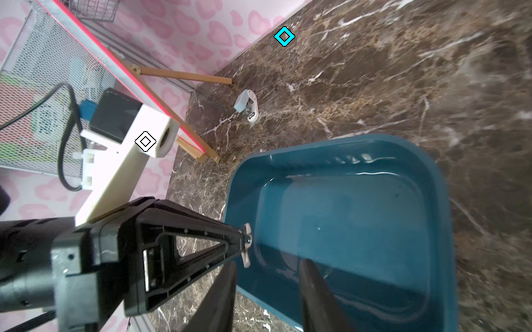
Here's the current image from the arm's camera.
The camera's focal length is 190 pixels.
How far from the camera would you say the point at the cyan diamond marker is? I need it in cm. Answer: The point at the cyan diamond marker is at a depth of 40.2 centimeters.
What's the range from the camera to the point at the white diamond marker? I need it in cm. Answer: The point at the white diamond marker appears at a camera distance of 13.1 centimeters.
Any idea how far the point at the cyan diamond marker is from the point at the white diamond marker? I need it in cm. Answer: The distance separating the point at the cyan diamond marker and the point at the white diamond marker is roughly 38.7 centimeters.
